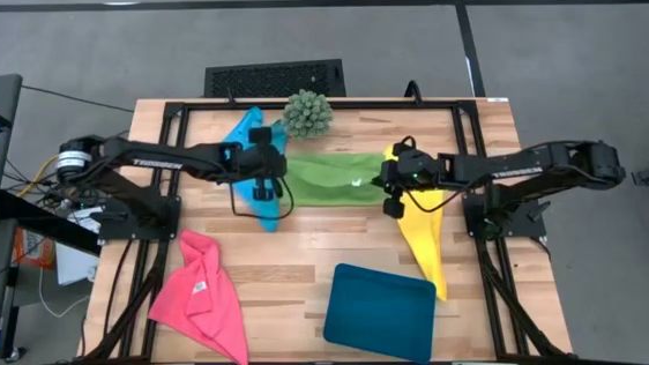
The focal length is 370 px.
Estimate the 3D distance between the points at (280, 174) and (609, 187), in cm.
66.1
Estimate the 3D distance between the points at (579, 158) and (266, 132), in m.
0.668
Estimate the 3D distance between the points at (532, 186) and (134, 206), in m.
0.917
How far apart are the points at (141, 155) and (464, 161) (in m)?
0.660
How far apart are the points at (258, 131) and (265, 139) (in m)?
0.028
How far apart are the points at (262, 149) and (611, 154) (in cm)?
67.2
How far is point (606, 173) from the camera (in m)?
0.666
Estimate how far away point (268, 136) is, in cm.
90.3
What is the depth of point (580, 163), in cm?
71.6
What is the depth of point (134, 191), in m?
0.847
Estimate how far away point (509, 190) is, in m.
0.873
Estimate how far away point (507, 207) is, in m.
0.878
